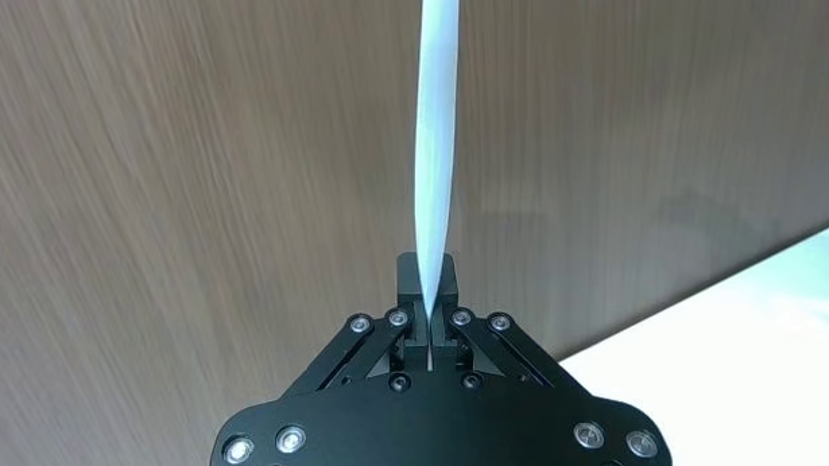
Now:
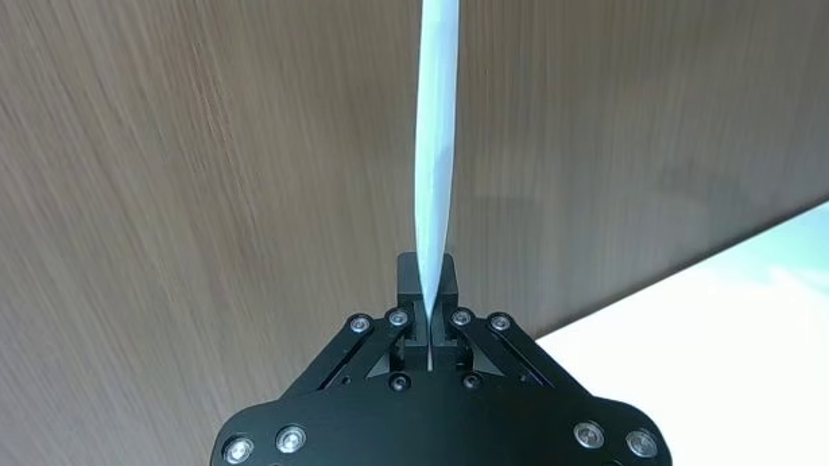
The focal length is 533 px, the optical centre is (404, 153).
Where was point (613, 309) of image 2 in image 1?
[616, 339]
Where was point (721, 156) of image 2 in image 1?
[719, 185]
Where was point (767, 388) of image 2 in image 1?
[772, 420]
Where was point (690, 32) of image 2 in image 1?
[682, 68]
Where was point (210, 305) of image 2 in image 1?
[216, 347]
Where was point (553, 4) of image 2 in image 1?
[545, 47]
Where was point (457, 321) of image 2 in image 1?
on the gripper
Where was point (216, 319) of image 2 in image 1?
[221, 361]
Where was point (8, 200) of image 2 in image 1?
[21, 252]
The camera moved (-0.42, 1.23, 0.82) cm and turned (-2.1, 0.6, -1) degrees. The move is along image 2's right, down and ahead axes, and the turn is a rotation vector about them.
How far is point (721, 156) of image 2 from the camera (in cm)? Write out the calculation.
Same point in image 1: (719, 185)
Lens distortion: small
With the camera's turn undone = (719, 185) rotated by (2.1, -0.6, 1) degrees = (711, 171)
Shift in y = 171 - 156 = 15 px
Pixels from centre = 171 - 153 = 18 px
Depth = (focal length * move down - pixels from centre * move ahead) / shift = (533 * 1.23 - 18 * 0.82) / 15 = (655.59 - 14.76) / 15 = 640.83 / 15 = 42.7 cm
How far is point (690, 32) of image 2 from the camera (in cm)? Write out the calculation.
Same point in image 1: (682, 68)
Lens distortion: small
With the camera's turn undone = (682, 68) rotated by (2.1, -0.6, 1) degrees = (678, 53)
Shift in y = 53 - 32 = 21 px
Pixels from centre = 53 - 153 = -100 px
Depth = (focal length * move down - pixels from centre * move ahead) / shift = (533 * 1.23 - (-100) * 0.82) / 21 = (655.59 - (-82)) / 21 = 737.59 / 21 = 35.1 cm
